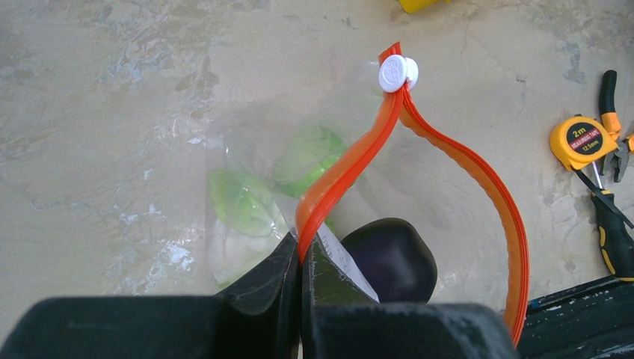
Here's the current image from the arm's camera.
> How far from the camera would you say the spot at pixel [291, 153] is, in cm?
about 35.8 cm
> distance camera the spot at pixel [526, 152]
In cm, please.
about 39.1 cm
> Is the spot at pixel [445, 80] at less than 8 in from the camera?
no
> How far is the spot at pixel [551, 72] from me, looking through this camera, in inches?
about 16.2 in
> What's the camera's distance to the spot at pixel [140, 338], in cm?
about 3.0 cm
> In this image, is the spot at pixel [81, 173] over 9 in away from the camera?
yes
